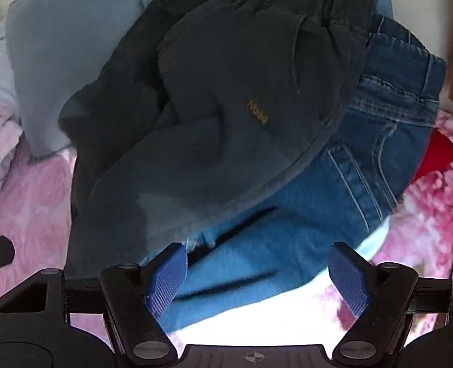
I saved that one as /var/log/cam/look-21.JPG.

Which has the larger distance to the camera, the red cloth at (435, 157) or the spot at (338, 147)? The red cloth at (435, 157)
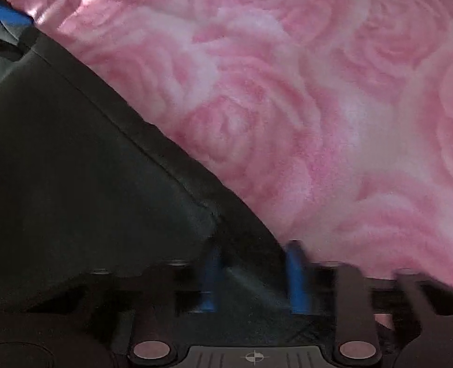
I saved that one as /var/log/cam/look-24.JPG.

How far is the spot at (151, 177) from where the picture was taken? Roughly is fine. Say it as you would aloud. Seventeen centimetres
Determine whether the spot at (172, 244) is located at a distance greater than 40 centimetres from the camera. No
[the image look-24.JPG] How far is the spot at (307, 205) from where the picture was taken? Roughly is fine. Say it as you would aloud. Sixteen centimetres
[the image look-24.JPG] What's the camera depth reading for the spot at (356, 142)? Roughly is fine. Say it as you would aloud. Sixteen centimetres
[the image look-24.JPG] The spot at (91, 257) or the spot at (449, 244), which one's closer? The spot at (449, 244)
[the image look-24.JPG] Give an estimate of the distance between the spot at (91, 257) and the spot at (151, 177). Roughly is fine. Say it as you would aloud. Five centimetres
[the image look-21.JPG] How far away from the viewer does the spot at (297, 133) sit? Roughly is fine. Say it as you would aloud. Twenty-nine centimetres
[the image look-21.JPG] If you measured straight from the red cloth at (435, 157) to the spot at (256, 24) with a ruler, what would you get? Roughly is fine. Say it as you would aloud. Twenty-seven centimetres
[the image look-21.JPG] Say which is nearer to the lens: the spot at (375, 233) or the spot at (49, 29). The spot at (375, 233)
